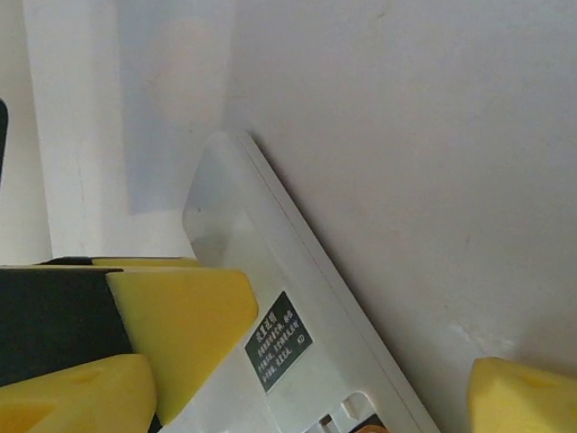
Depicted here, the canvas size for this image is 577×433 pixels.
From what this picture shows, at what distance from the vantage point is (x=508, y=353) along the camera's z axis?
94 mm

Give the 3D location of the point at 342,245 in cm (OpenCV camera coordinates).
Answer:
(1.6, 0.9, 13.3)

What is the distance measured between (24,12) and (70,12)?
0.223 metres

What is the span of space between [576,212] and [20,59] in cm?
65.2

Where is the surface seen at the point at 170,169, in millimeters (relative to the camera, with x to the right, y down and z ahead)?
(-60, -24, 230)

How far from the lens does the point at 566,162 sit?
8.0 cm

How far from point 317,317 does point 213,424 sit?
5.90 inches

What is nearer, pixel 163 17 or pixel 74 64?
pixel 163 17

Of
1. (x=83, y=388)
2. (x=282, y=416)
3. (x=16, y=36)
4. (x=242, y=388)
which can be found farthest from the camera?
(x=16, y=36)

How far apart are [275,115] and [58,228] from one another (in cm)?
47.4

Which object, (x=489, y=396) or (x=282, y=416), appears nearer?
(x=489, y=396)

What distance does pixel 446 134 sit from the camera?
0.099 metres

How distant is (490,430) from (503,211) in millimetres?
43

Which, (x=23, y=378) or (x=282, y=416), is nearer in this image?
(x=23, y=378)

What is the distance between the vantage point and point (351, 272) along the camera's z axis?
0.131 m

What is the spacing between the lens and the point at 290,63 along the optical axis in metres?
0.141

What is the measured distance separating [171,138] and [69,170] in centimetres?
26.8

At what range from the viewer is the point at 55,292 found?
0.313 ft

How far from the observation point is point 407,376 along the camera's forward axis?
11.9 centimetres

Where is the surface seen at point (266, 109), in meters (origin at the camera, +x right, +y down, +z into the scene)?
(-0.007, -0.037, 0.154)

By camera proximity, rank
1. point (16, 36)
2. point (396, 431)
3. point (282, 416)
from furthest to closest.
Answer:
point (16, 36)
point (282, 416)
point (396, 431)

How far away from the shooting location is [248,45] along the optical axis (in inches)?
6.21

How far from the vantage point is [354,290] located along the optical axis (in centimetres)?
13.1
